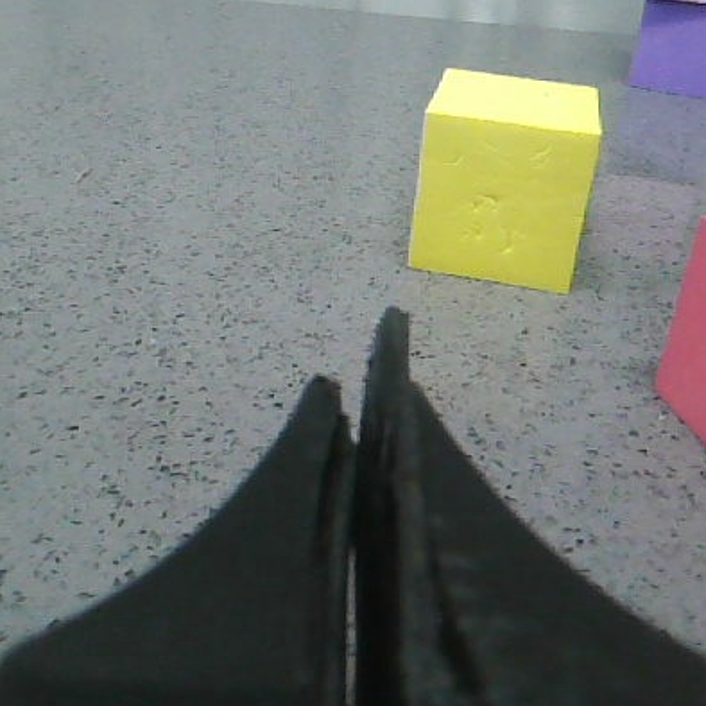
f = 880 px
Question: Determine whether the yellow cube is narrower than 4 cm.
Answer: no

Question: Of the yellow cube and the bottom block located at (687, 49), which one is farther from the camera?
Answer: the bottom block

